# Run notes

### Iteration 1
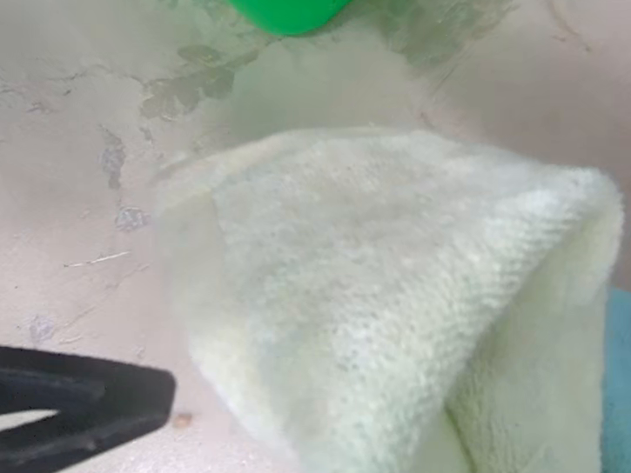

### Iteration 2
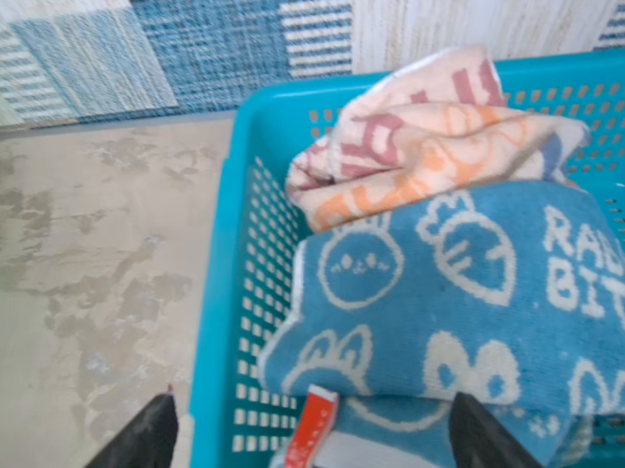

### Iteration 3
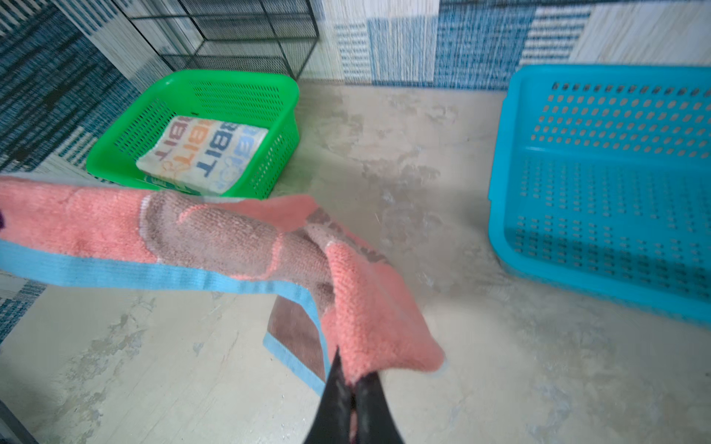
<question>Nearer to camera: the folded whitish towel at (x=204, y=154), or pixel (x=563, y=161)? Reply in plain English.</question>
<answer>Between the folded whitish towel at (x=204, y=154) and pixel (x=563, y=161), the one that comes first in depth is pixel (x=563, y=161).</answer>
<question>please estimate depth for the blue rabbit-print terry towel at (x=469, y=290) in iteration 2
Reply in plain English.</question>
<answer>The camera sees the blue rabbit-print terry towel at (x=469, y=290) in iteration 2 at a depth of 16.5 cm.</answer>
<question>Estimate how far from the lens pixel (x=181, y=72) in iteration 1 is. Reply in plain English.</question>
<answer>Pixel (x=181, y=72) in iteration 1 has a depth from the camera of 33.7 cm.</answer>
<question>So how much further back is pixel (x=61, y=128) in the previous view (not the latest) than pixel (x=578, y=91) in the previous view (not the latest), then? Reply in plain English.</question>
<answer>Subtracting the depth of pixel (x=578, y=91) in the previous view (not the latest) from that of pixel (x=61, y=128) in the previous view (not the latest) gives 18.6 cm.</answer>
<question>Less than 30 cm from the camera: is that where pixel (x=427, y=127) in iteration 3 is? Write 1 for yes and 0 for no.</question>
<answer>0</answer>
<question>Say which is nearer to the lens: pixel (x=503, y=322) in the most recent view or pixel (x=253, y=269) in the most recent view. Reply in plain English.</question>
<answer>Of pixel (x=503, y=322) in the most recent view and pixel (x=253, y=269) in the most recent view, the camera is closer to pixel (x=253, y=269) in the most recent view.</answer>
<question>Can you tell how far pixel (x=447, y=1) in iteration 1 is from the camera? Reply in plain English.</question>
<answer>Pixel (x=447, y=1) in iteration 1 lies at roughly 29.8 cm from the camera.</answer>
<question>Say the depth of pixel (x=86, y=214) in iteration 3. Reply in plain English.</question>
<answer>Pixel (x=86, y=214) in iteration 3 has a depth from the camera of 11.5 cm.</answer>
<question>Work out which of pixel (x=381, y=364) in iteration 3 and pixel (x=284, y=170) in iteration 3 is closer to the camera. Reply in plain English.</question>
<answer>Of pixel (x=381, y=364) in iteration 3 and pixel (x=284, y=170) in iteration 3, nearest the camera position is pixel (x=381, y=364) in iteration 3.</answer>
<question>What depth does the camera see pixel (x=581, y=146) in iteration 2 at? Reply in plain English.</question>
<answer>The scene depth at pixel (x=581, y=146) in iteration 2 is 20.6 cm.</answer>
